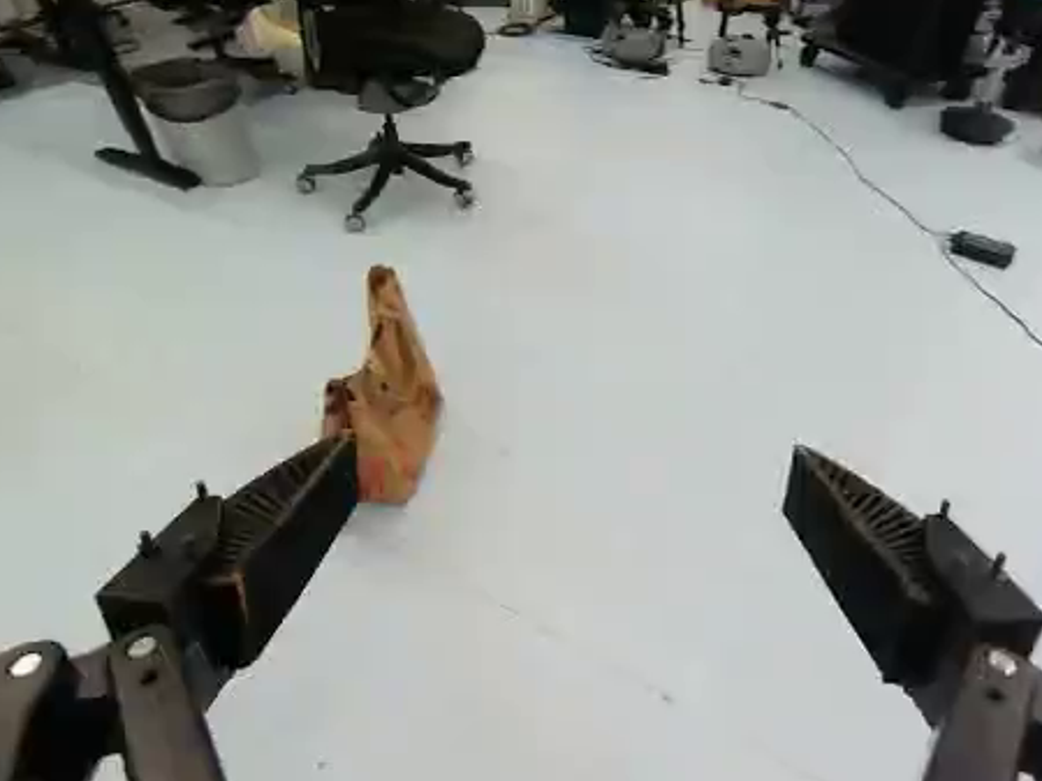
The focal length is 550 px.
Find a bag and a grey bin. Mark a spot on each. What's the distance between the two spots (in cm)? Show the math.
Bag: at (392, 404), depth ≈ 109.1 cm
Grey bin: at (200, 126), depth ≈ 196.8 cm
Gap in the image plane ≈ 131.7 cm
Depth gap = 196.8 - 109.1 = 87.7 cm
Total distance = sqrt(gap in the image plane^2 + depth gap^2) = sqrt(131.7^2 + 87.7^2) = 158.2 cm
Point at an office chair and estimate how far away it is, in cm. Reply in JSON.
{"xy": [385, 40], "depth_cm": 164.3}
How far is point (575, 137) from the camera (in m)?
2.58
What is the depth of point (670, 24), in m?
3.65
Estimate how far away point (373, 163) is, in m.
2.10
